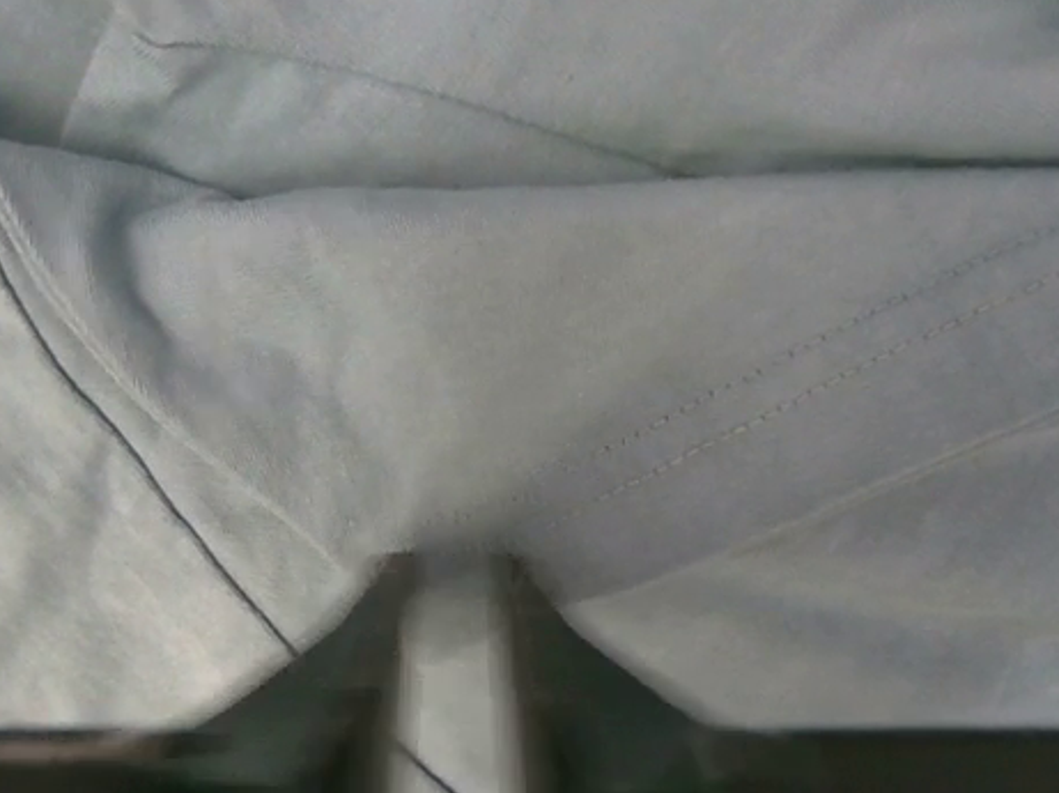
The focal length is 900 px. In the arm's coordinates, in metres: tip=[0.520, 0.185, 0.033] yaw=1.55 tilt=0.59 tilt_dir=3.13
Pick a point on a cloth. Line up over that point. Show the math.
Cloth: pixel (706, 251)
Going straight down, the gripper lands at: (452, 548)
Gap right in the image ≈ 0.039 m
Gap up in the image ≈ 0.052 m
Image right, in the arm's axes = (cos(yaw), sin(yaw)) = (cos(1.55), sin(1.55)) = (0.021, 1.000)
Image up, in the arm's axes = (-sin(yaw), cos(yaw)) = (-1.000, 0.021)
Move = gap right * image right + gap up * image up = 0.039 * (0.021, 1.000) + 0.052 * (-1.000, 0.021) = (-0.051, 0.040) m
Target = tip + move = (0.520, 0.185) + (-0.051, 0.040) = (0.469, 0.225) m
Distance to move = sqrt((-0.051)^2 + 0.040^2) = 0.065 m
Lined up before the move (within 0.02 m)? 0.065 >= 0.02, so no
